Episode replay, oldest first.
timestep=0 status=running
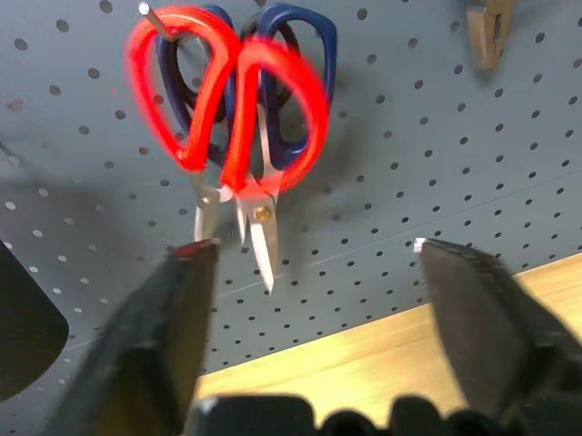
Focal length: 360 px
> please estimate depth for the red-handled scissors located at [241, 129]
6.0 in.
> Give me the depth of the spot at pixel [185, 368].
2.9 in.
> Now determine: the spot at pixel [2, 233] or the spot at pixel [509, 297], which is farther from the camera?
The spot at pixel [2, 233].
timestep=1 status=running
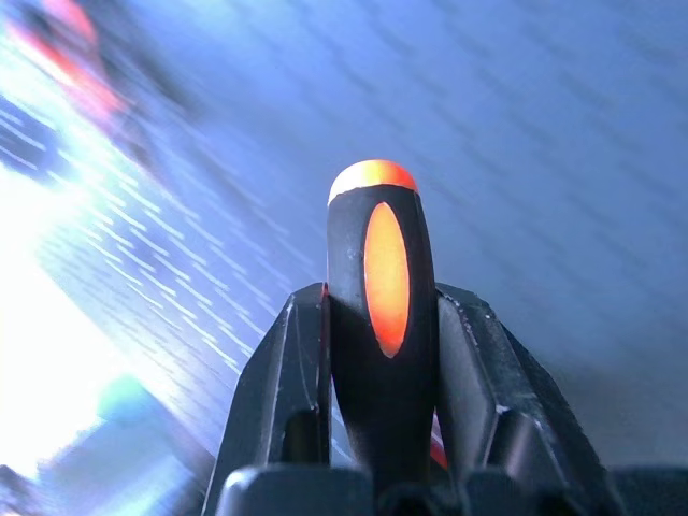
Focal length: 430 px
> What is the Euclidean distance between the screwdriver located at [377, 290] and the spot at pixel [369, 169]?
1.1 in.
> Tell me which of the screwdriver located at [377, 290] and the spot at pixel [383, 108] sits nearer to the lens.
The screwdriver located at [377, 290].
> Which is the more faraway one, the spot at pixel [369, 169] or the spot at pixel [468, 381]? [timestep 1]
The spot at pixel [369, 169].
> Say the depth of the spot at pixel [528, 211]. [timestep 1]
8.1 in.
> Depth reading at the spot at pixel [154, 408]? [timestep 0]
2.7 in.
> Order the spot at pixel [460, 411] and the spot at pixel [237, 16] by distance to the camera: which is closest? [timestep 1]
The spot at pixel [460, 411].
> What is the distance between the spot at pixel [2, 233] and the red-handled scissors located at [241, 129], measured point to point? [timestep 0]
8.1 in.
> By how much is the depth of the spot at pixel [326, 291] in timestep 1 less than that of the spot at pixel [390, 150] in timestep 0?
5.7 in.
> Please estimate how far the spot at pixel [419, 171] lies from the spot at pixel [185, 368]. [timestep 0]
8.4 in.
